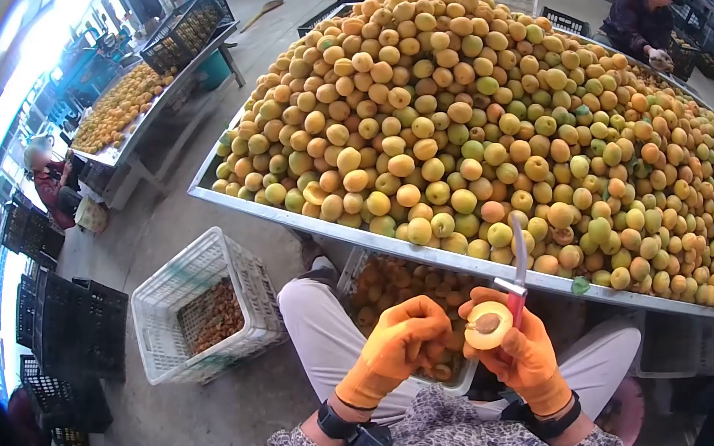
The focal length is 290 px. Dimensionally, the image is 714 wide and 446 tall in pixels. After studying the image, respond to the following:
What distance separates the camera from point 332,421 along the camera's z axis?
278mm

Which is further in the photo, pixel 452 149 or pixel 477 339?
pixel 452 149

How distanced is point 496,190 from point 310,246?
65.1cm

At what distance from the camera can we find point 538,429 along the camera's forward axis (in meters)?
0.219

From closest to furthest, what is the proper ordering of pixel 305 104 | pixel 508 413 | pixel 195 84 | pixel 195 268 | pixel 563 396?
pixel 563 396 → pixel 508 413 → pixel 305 104 → pixel 195 268 → pixel 195 84

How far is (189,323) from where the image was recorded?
0.956 metres

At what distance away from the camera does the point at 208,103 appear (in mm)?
1393

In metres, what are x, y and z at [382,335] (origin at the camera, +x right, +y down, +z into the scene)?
(0.024, 0.116, 0.277)

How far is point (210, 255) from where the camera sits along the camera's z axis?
2.870 ft

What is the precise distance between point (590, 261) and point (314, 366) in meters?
0.544

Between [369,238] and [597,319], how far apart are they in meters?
0.592

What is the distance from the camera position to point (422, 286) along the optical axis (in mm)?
698

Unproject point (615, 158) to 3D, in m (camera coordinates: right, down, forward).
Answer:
(0.480, -0.125, 0.357)

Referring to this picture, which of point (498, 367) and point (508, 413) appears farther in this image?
point (508, 413)

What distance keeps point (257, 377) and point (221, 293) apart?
1.108 ft

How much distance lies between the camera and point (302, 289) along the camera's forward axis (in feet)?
1.674

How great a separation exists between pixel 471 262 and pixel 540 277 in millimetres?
126

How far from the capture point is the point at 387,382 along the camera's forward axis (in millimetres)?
281

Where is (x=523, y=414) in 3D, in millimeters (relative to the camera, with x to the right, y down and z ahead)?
(208, 256, 262)

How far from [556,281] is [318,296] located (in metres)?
0.423

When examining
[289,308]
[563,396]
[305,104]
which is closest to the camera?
[563,396]

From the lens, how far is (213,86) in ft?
4.604

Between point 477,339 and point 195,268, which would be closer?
point 477,339
